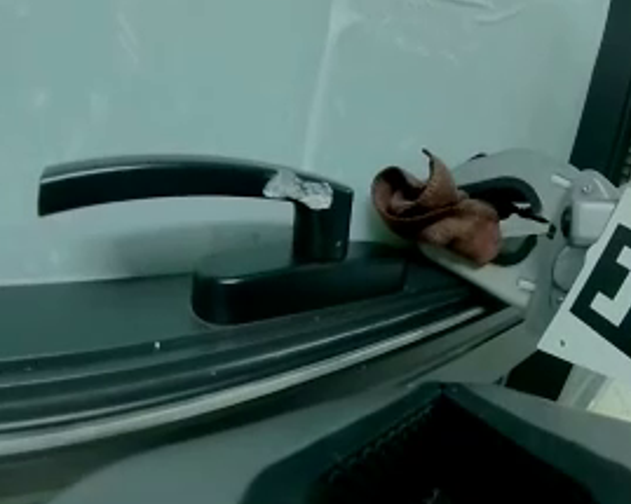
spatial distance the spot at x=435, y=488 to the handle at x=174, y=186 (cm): 13.2
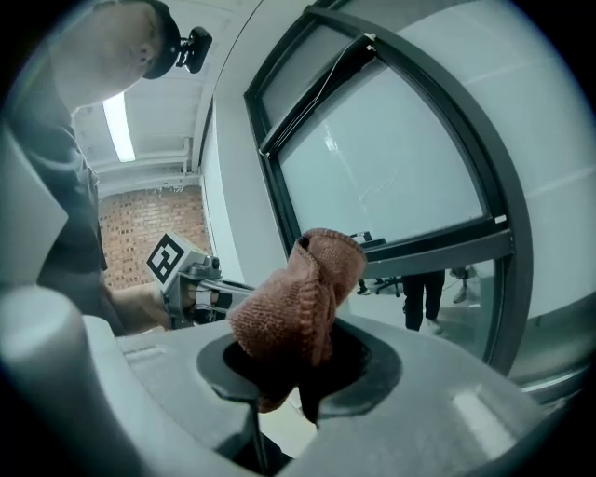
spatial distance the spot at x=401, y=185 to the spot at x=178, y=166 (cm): 274.6
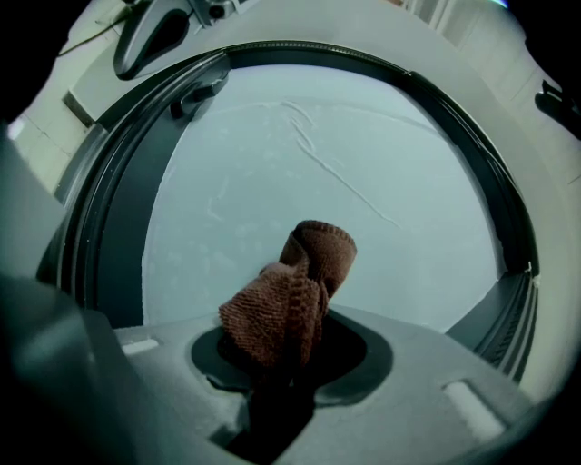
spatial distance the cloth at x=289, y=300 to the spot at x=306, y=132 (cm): 20.9
